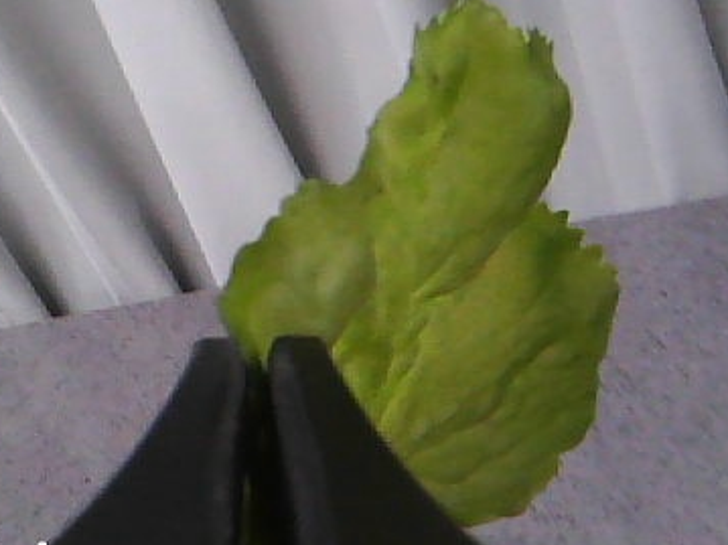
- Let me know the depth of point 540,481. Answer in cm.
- 15.6 centimeters or so.
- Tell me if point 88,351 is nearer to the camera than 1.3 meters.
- Yep.
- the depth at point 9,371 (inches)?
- The camera is 29.2 inches from point 9,371.
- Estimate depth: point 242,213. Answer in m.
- Approximately 0.681 meters.
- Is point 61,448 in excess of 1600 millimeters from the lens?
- Nope.
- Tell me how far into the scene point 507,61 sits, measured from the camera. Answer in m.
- Maybe 0.116 meters.
